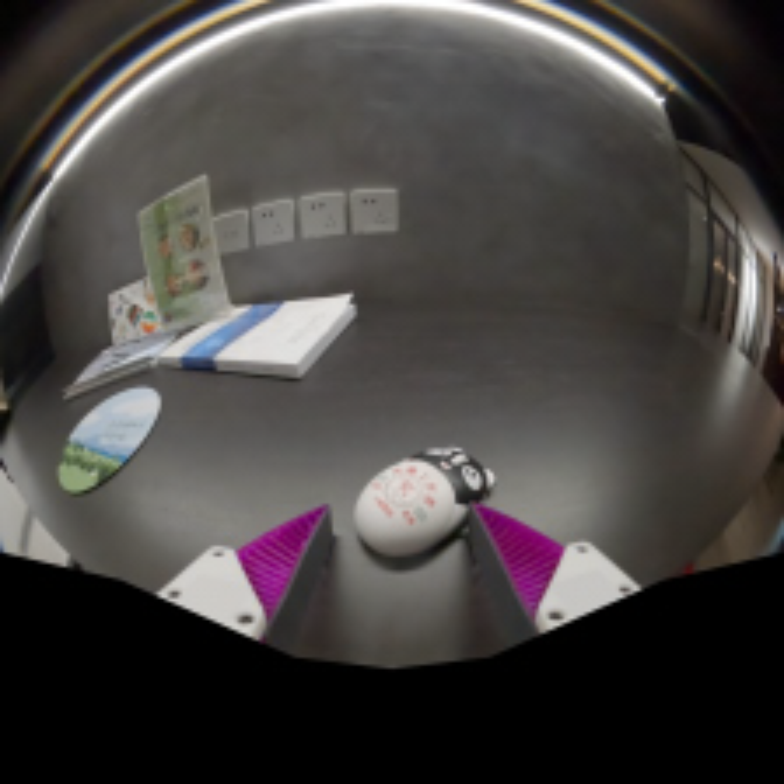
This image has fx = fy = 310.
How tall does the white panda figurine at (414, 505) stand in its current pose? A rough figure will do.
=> I'd say 46 mm.
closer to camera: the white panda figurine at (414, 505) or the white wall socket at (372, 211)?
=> It's the white panda figurine.
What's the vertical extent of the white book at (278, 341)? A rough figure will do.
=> It's 36 mm tall.
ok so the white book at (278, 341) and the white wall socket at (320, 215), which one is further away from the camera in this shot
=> Farther: the white wall socket
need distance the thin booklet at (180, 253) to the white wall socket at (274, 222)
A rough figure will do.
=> Around 212 mm, point to point.
